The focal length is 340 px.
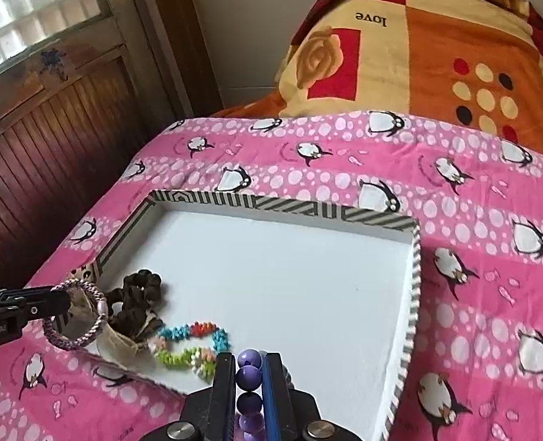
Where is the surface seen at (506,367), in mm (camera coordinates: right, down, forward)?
(211, 116, 225)

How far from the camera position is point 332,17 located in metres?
0.55

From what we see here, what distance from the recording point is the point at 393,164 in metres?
0.41

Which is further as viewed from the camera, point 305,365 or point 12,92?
point 12,92

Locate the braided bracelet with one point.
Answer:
(73, 336)

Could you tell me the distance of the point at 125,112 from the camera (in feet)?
2.22

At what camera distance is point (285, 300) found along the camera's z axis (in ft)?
1.03

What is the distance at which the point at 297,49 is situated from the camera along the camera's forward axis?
607 mm

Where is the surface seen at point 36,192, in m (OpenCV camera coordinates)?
(-0.421, -0.068, 0.510)

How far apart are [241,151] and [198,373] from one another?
34.6 cm

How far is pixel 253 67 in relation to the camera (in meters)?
0.81

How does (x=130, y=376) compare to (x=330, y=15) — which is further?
(x=330, y=15)

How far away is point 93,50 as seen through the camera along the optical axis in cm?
55.2

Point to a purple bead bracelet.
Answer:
[250,377]

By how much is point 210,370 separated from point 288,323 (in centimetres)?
8.1

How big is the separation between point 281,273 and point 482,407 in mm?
229

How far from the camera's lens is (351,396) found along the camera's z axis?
235 millimetres

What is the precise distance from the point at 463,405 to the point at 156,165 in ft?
1.70

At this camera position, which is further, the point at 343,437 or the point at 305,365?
the point at 305,365

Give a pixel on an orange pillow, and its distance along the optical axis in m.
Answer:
[431, 47], 0.475 m
